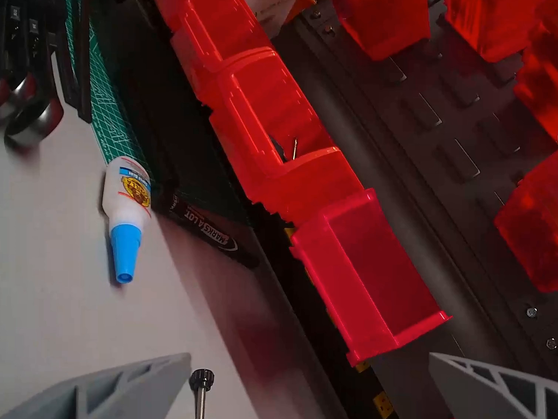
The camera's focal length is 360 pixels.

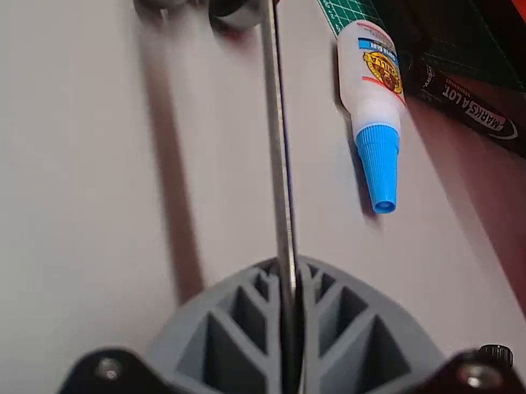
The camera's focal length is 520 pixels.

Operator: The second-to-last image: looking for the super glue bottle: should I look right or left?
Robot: left
